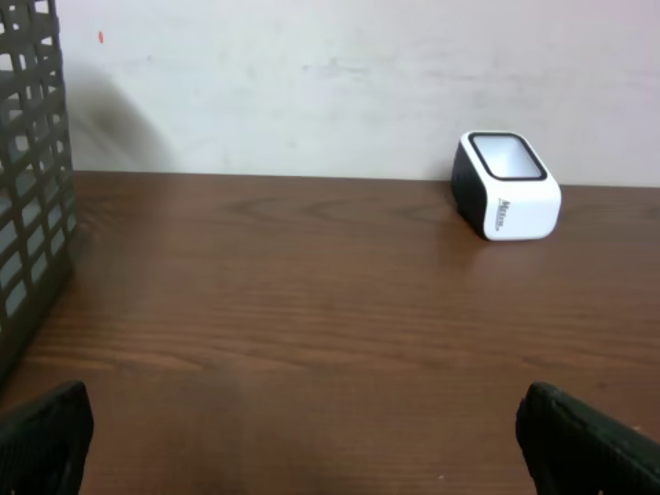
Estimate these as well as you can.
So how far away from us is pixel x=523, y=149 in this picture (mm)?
528
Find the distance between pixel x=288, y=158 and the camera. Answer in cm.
60.2
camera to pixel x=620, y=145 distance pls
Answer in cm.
64.0
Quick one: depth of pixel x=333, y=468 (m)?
0.260
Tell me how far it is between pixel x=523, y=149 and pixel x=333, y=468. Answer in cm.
42.3
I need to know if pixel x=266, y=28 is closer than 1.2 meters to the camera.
Yes.
